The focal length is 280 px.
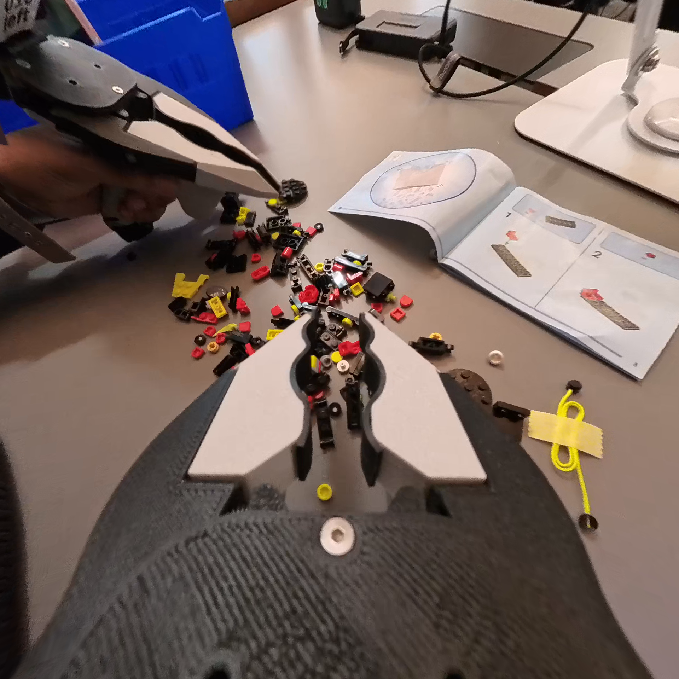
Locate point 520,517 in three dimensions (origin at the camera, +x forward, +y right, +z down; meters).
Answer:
(0.056, 0.036, 0.035)

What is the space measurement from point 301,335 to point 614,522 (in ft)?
0.556

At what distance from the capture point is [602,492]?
0.456 feet

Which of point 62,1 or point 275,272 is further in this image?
point 62,1

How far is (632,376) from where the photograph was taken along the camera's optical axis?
0.159 meters

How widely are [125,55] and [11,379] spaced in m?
0.298

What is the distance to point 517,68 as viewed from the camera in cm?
32.4

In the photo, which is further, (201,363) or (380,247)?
(380,247)

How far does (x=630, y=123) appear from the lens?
243 mm

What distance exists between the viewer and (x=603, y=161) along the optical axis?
0.770 feet

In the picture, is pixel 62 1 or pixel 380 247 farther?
pixel 62 1

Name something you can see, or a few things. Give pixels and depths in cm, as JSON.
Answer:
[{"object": "black adapter box", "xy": [400, 31], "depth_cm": 36.3}]

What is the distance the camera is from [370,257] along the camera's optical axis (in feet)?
0.753

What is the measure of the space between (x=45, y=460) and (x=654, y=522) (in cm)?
34.5

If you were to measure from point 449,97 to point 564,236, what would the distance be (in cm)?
22.8

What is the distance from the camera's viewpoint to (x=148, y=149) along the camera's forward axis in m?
0.180

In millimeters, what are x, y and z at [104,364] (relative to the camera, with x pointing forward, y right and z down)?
(219, -180, 19)

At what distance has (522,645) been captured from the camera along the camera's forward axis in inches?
1.53
